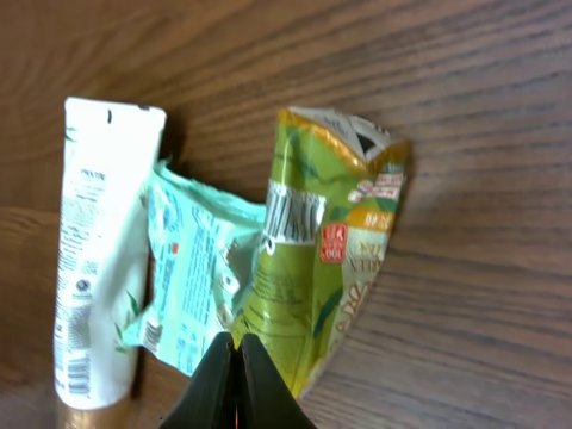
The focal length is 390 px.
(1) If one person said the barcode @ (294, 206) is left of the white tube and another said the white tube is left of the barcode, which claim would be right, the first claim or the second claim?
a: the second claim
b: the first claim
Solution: a
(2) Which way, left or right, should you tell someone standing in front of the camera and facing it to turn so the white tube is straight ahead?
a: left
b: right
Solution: b
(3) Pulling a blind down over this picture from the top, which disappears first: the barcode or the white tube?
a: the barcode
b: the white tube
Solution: b
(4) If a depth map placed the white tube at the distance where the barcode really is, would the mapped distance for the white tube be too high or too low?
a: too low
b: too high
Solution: a
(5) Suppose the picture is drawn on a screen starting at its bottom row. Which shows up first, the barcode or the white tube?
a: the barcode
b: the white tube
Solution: a
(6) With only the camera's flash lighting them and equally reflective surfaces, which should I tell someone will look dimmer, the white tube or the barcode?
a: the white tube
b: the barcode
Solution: a
